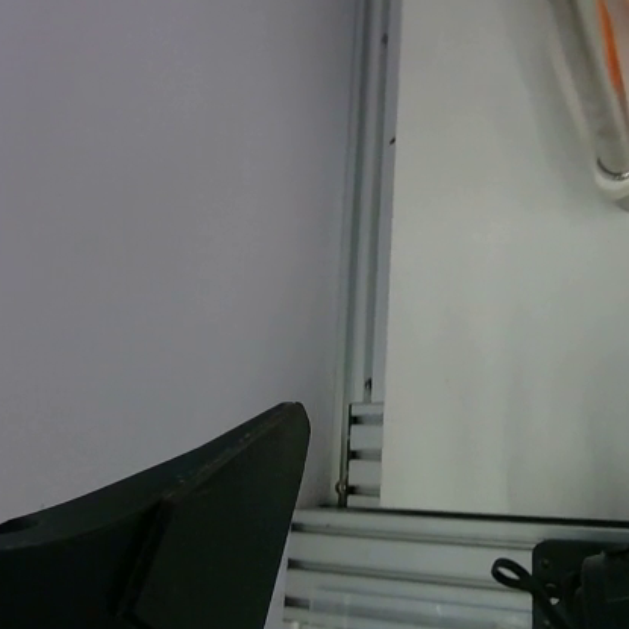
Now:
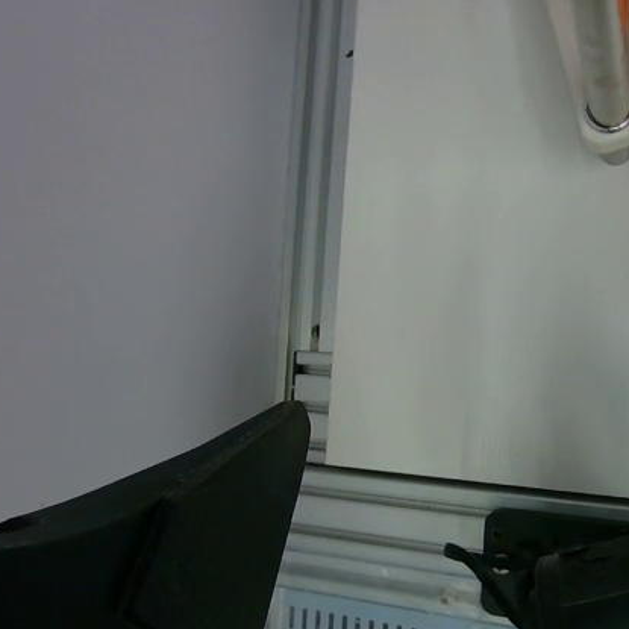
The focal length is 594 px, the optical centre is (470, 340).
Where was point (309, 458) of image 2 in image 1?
[364, 503]
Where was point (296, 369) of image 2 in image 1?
[351, 420]
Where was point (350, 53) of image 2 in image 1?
[393, 140]
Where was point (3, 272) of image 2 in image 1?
[108, 326]
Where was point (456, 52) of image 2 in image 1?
[484, 129]
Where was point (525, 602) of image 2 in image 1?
[569, 609]
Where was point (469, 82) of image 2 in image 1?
[496, 153]
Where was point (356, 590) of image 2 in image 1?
out of view
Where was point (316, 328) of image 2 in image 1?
[368, 382]
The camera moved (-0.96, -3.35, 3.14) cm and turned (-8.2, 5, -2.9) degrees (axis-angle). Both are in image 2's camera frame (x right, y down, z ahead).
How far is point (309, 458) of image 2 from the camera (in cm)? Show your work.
Same point in image 1: (364, 503)
Lens distortion: small
Without the rotation = (364, 503) rotated by (8.2, -5, 2.9) degrees = (307, 410)
Shift in y = 410 - 458 = -48 px
Pixels from centre = 410 - 340 = 70 px
Depth = (focal length * move down - pixels from centre * move ahead) / shift = (594 * (-3.35) - 70 * 3.14) / (-48) = (-1989.9 - 219.8) / (-48) = -2209.7 / (-48) = 46.0 cm
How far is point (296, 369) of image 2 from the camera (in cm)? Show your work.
Same point in image 1: (351, 420)
Lens distortion: small
Without the rotation = (351, 420) rotated by (8.2, -5, 2.9) degrees = (295, 328)
Shift in y = 328 - 369 = -41 px
Pixels from centre = 328 - 340 = -12 px
Depth = (focal length * move down - pixels from centre * move ahead) / shift = (594 * (-3.35) - (-12) * 3.14) / (-41) = (-1989.9 - (-37.68)) / (-41) = -1952.22 / (-41) = 47.6 cm
